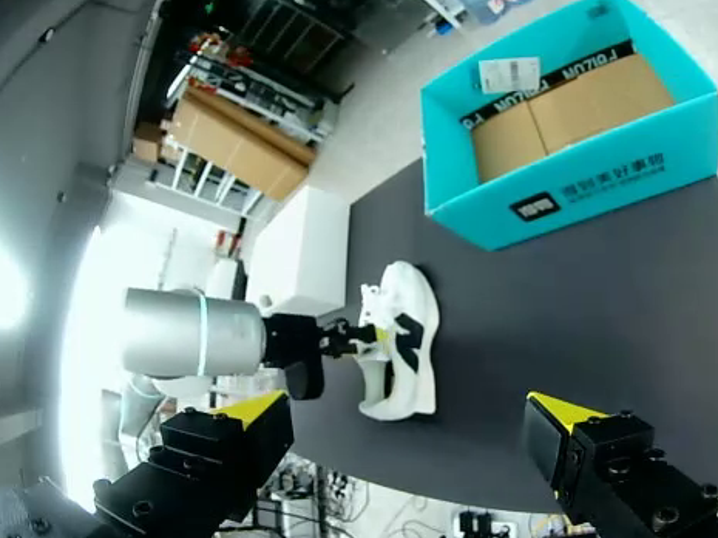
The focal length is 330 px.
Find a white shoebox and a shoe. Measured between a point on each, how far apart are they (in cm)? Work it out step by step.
White shoebox: pixel (300, 251), depth ≈ 73.5 cm
Shoe: pixel (399, 308), depth ≈ 54.9 cm
Offset in the image plane ≈ 26.4 cm
Depth offset = 73.5 - 54.9 = 18.6 cm
Distance = √(offset in the image plane² + depth offset²) = √(26.4² + 18.6²) = 32.3 cm
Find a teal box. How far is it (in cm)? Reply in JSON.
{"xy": [663, 150], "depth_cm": 26.4}
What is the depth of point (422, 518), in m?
1.291
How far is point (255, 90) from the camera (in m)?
2.766
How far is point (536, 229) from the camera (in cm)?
45.3
